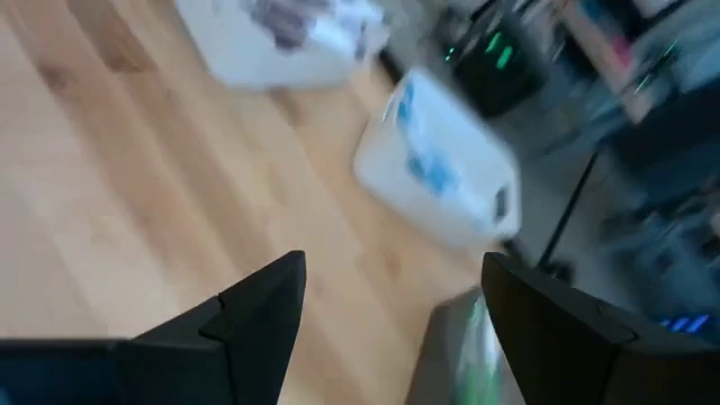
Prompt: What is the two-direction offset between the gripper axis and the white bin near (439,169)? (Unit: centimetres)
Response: Aligning the claw with the white bin near (439,169) in gripper coordinates takes 7.9 cm right and 5.3 cm down.

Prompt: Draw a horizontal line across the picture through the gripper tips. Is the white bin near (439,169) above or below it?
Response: The white bin near (439,169) appears above the gripper tips in the picture.

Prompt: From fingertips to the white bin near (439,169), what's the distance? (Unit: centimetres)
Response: The distance separating the white bin near (439,169) from the fingertips is 32.3 cm.

